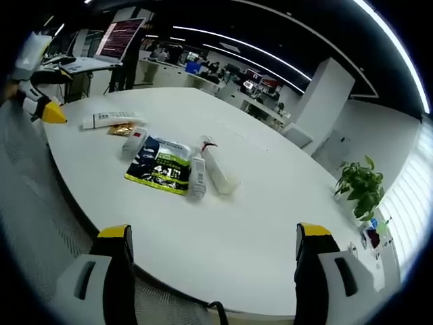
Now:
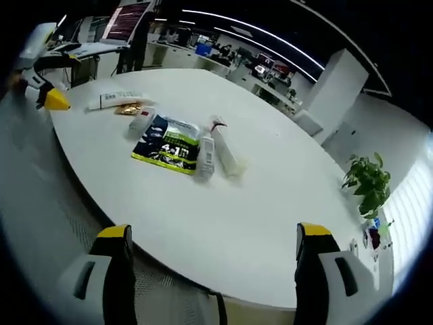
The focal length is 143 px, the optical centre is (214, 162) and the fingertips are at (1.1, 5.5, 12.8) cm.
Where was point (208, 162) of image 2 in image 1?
[200, 182]
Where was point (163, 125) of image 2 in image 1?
[155, 146]
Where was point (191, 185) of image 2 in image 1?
[183, 205]
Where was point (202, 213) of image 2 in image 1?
[196, 232]
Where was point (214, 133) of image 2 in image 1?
[205, 153]
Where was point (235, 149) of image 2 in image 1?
[225, 167]
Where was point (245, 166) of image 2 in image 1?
[236, 184]
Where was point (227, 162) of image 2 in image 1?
[218, 180]
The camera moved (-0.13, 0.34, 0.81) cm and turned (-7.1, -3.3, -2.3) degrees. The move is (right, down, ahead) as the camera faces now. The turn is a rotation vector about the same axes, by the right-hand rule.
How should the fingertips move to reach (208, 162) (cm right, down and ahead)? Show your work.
Match in image 1: (200, 182)
Lens distortion: small
Corrected for the turn = (200, 182) rotated by (7.1, 3.3, 2.3) degrees = (208, 164)
Shift in y = 164 - 162 = 2 px, too small to triangulate
Estimated depth ≈ 24.0 cm
Right of the camera = (x - centre x) · depth / focal length = (208 - 214) · 24.0 / 143 = -1.0 cm
Down from the camera = (y - centre y) · depth / focal length = (162 - 162) · 24.0 / 143 = 0.0 cm
Offset = (right, down, depth) - fingertips = (-1.0, 0.0, 24.0) - (1.1, 5.5, 12.8) = (-2.1, -5.5, 11.2) cm
Between the fingers? no
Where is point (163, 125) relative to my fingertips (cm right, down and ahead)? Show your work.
Match in image 1: (155, 146)
Lens distortion: small
Corrected for the turn = (155, 146) rotated by (7.1, 3.3, 2.3) degrees = (164, 126)
Shift in x = 164 - 163 = 1 px, too small to triangulate
Estimated depth ≈ 29.9 cm
Right of the camera ≈ -11.4 cm
Down from the camera ≈ -8.3 cm
Offset = (right, down, depth) - fingertips = (-11.4, -8.3, 29.9) - (1.1, 5.5, 12.8) = (-12.5, -13.8, 17.1) cm
Between the fingers? no
